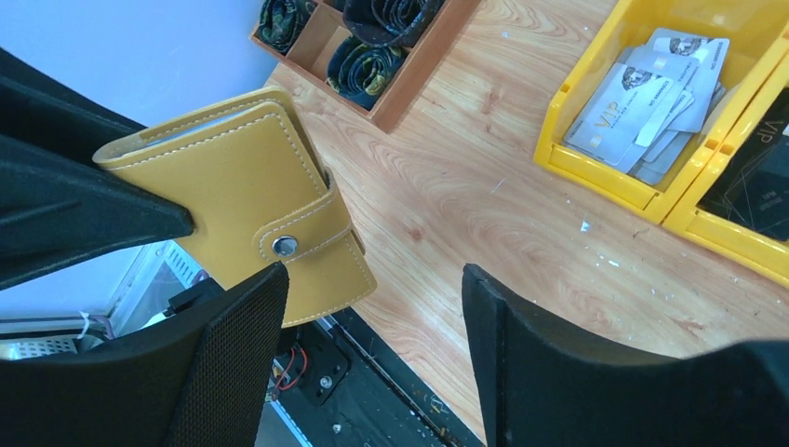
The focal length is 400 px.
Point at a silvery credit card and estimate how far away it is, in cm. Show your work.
Location: (631, 92)
Edge pixels: (589, 155), (644, 70)
Size in the image = √((644 - 589)² + (155 - 70)²) = 101 px
True size ≈ 8.8 cm
Distance = focal length · true size / size in the image = 400 · 8.8 / 101 = 34.9 cm
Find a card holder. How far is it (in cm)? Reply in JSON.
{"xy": [228, 160], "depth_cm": 13.5}
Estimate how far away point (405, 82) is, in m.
0.46
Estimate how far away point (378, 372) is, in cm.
44.8
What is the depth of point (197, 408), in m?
0.08
